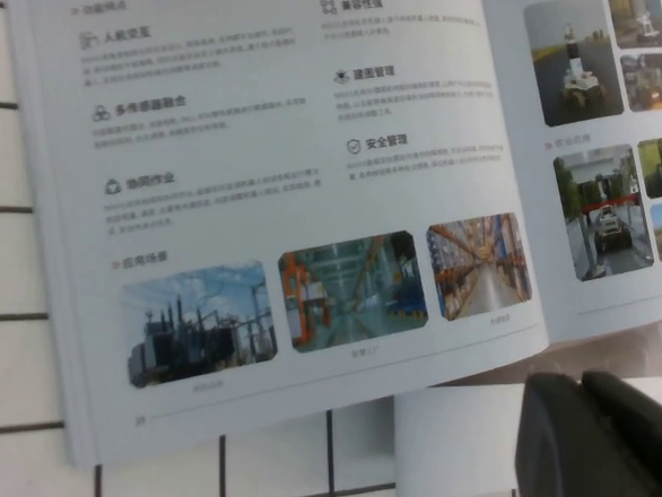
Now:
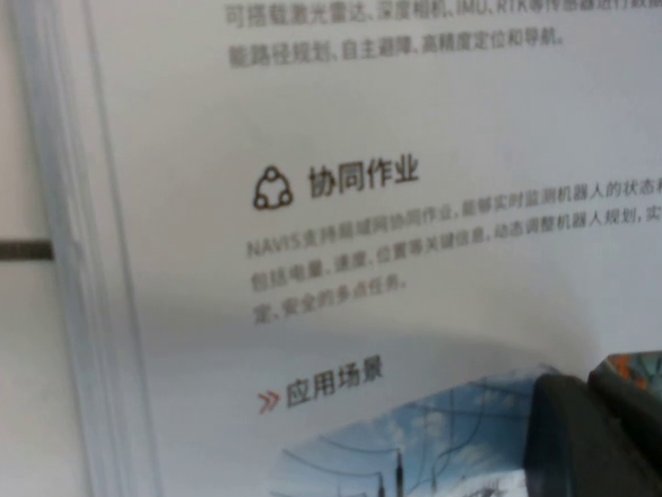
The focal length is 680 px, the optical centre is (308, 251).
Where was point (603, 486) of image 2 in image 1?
on the gripper
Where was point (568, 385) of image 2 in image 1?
on the gripper
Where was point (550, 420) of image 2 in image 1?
on the gripper
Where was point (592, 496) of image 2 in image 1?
on the gripper
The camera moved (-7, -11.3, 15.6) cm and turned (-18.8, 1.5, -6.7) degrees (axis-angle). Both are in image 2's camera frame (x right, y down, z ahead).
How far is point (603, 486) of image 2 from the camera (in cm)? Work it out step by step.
Match in image 1: it moves with the camera, so can't triangulate
Depth ≈ 7.7 cm
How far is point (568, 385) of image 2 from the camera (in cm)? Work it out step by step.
Match in image 1: it moves with the camera, so can't triangulate
Depth ≈ 10.4 cm
